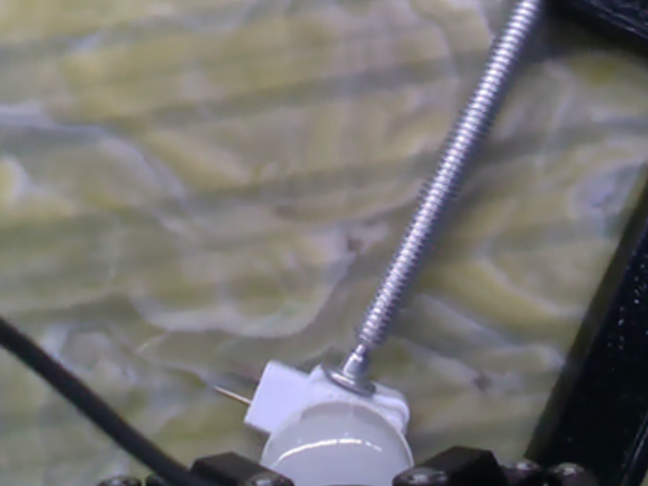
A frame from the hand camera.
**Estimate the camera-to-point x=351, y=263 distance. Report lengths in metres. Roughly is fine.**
0.34 meters.

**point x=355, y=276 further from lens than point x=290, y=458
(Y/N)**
Y.

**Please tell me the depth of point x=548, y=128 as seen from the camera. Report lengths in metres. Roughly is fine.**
0.34 meters.

